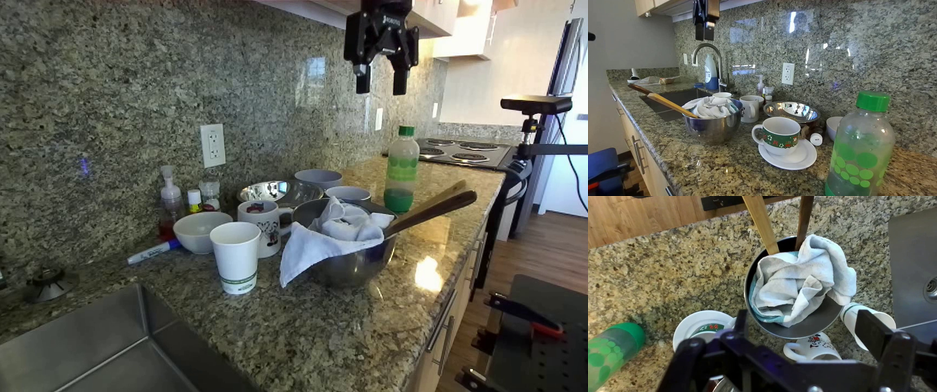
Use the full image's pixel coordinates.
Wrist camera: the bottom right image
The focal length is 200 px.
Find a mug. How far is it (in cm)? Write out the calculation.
Position in the image: (815, 345)
Endpoints: (783, 347), (833, 345)
Span in pixels = sqrt((833 - 783)^2 + (347 - 345)^2) = 50 px
Physical span ≈ 12.2 cm
Depth = focal length * physical span / span in pixels = 200 * 12.2 / 50 = 48.8 cm
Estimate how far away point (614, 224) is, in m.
1.198
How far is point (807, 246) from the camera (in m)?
0.324
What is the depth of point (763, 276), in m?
0.363
